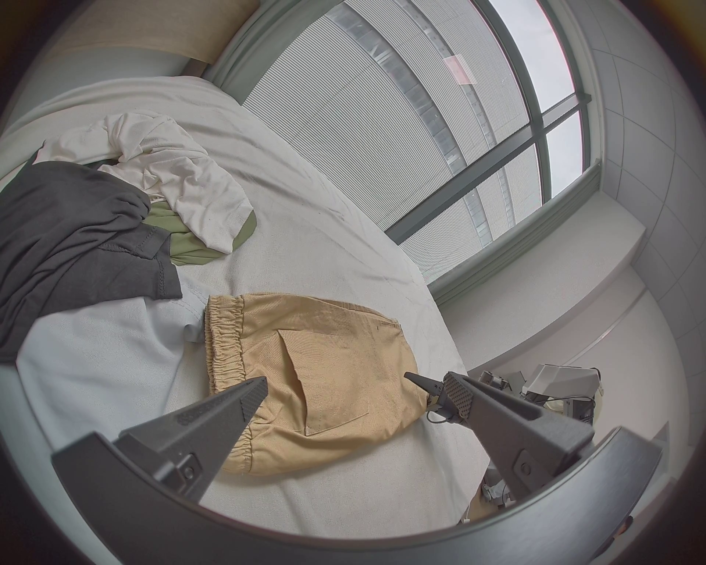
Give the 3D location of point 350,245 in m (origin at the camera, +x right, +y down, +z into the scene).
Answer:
(-0.007, -0.120, 0.600)

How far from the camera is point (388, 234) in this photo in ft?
4.844

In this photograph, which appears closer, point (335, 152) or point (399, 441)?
point (399, 441)

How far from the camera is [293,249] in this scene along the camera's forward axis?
362 millimetres

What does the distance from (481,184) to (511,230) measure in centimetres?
63.6

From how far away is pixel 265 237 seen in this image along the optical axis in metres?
0.315

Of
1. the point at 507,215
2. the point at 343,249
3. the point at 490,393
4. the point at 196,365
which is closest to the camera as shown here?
the point at 490,393

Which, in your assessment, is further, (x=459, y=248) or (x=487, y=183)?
(x=459, y=248)

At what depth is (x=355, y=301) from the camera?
17.06 inches

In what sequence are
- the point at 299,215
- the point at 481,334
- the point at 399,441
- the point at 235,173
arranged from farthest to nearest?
the point at 481,334, the point at 299,215, the point at 235,173, the point at 399,441

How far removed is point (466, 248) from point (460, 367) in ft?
3.921

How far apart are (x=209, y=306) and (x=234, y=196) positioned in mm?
201

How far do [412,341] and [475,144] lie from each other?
1454mm

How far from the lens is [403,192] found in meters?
1.273

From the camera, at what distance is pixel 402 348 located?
468 millimetres

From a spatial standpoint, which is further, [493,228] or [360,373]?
[493,228]

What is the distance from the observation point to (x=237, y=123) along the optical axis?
469 millimetres

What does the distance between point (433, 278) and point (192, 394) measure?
1.995 meters

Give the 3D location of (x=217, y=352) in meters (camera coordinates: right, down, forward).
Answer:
(-0.109, 0.056, 0.128)

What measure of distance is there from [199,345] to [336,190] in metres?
0.960

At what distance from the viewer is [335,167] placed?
1054 mm

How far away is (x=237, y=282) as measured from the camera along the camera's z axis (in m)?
0.226

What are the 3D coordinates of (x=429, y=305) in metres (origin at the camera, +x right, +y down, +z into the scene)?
(0.460, 0.138, 1.084)
